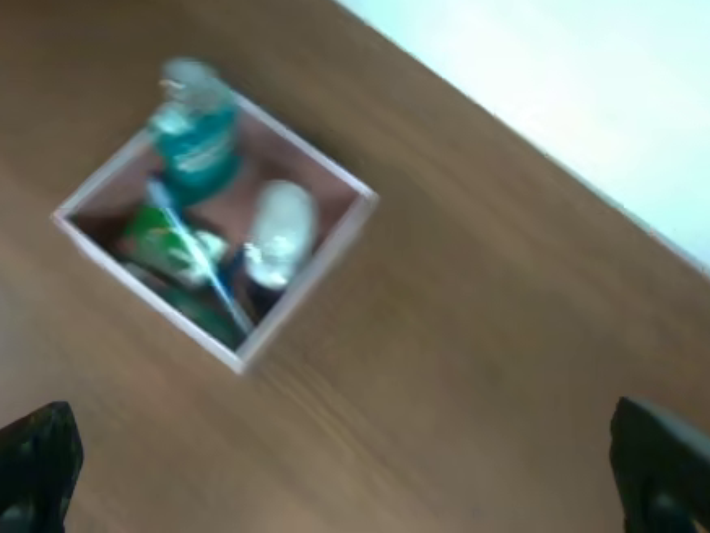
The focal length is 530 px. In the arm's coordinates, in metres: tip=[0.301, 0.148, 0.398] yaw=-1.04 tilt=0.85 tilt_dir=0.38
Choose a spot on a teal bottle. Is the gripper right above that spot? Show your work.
Teal bottle: pixel (195, 117)
Going straight down, the gripper lands at: (253, 459)
Error right in the image: about -0.071 m
Error up in the image: about 0.266 m
Image right, in the arm's axes = (cos(yaw), sin(yaw)) = (cos(-1.04), sin(-1.04)) = (0.506, -0.862)
Image up, in the arm's axes = (-sin(yaw), cos(yaw)) = (0.862, 0.506)
Move = error right * image right + error up * image up = -0.071 * (0.506, -0.862) + 0.266 * (0.862, 0.506) = (0.193, 0.196) m
Target = tip + move = (0.301, 0.148) + (0.193, 0.196) = (0.494, 0.344) m
Length of the move = sqrt(0.193^2 + 0.196^2) = 0.275 m
Lined up (within 0.02 m)? 0.275 >= 0.02, so no
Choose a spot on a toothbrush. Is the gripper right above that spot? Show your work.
Toothbrush: pixel (160, 194)
Going straight down, the gripper lands at: (253, 459)
Error right in the image: about -0.106 m
Error up in the image: about 0.230 m
Image right, in the arm's axes = (cos(yaw), sin(yaw)) = (cos(-1.04), sin(-1.04)) = (0.506, -0.862)
Image up, in the arm's axes = (-sin(yaw), cos(yaw)) = (0.862, 0.506)
Move = error right * image right + error up * image up = -0.106 * (0.506, -0.862) + 0.230 * (0.862, 0.506) = (0.145, 0.208) m
Target = tip + move = (0.301, 0.148) + (0.145, 0.208) = (0.446, 0.356) m
Length of the move = sqrt(0.145^2 + 0.208^2) = 0.254 m
Lined up (within 0.02 m)? 0.254 >= 0.02, so no
